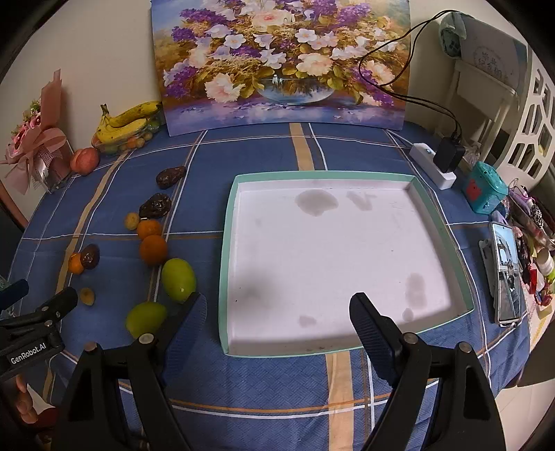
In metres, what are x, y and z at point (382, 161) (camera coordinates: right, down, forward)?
(0.203, -0.146, 0.353)

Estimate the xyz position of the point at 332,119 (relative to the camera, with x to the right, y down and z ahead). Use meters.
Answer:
(0.130, -0.276, 0.430)

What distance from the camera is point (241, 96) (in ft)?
1.276

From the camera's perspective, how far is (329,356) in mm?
187

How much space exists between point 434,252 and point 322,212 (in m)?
0.179

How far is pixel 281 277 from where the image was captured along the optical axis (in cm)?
23.5

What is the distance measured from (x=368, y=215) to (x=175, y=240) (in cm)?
27.1

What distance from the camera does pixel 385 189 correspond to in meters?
0.310

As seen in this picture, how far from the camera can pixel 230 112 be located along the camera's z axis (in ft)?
1.357

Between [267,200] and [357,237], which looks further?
[267,200]

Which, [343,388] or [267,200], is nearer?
[343,388]

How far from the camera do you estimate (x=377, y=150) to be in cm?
37.5

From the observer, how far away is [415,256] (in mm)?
241

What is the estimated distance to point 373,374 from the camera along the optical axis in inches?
6.70

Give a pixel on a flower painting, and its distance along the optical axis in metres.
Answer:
[281,62], 0.336 metres

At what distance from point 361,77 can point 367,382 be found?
0.551 metres

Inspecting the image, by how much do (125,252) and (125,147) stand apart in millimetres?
359

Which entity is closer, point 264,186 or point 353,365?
point 353,365

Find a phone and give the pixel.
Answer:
(506, 274)
